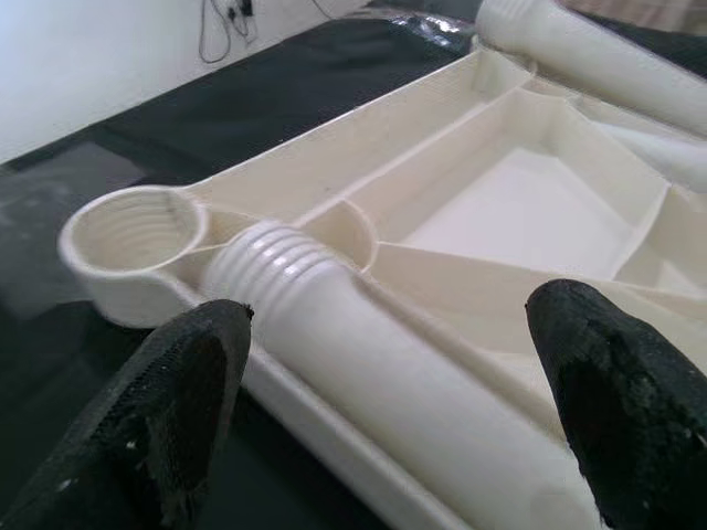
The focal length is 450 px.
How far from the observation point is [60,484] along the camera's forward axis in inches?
2.09

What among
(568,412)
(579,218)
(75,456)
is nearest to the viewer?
(75,456)

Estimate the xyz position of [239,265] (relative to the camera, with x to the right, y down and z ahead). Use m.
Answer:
(-0.037, 0.001, 0.143)

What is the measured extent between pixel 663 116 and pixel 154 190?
29.0 centimetres

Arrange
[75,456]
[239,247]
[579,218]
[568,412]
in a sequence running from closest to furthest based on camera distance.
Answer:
[75,456] → [568,412] → [239,247] → [579,218]

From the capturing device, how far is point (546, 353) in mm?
91

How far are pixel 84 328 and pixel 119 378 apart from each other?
12.8 centimetres

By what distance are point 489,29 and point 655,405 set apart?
0.314m

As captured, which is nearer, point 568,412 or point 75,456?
point 75,456

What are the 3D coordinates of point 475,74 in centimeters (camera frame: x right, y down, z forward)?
(8.8, -13.9, 33.3)

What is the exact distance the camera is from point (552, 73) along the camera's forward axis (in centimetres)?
30.6

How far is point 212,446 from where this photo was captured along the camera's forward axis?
7.9 cm

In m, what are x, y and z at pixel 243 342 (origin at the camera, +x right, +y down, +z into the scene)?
(-0.024, 0.017, 0.095)

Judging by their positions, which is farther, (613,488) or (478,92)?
(478,92)

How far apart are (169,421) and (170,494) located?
0.011 meters

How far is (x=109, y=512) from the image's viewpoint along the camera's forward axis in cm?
5.7

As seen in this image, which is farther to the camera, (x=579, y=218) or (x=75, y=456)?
(x=579, y=218)

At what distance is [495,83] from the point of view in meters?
0.333

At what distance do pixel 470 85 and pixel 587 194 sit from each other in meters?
0.120

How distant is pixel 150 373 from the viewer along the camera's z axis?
6.7cm

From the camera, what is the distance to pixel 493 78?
0.332 metres

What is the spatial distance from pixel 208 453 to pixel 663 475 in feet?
0.226

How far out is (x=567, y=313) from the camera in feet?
0.274
